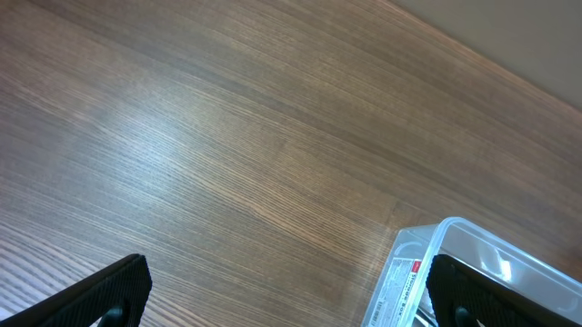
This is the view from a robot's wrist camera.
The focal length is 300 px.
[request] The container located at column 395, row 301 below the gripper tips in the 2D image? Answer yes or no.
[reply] yes
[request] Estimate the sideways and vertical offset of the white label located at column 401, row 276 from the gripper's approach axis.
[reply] 11.5 cm right; 16.6 cm down
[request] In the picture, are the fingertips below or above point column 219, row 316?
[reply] above
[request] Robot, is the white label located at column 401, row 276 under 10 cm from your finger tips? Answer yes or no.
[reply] no
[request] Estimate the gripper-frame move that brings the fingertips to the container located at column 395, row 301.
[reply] 10.4 cm right; 17.9 cm down; 13.3 cm forward
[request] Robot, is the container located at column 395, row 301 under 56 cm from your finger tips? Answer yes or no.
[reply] yes
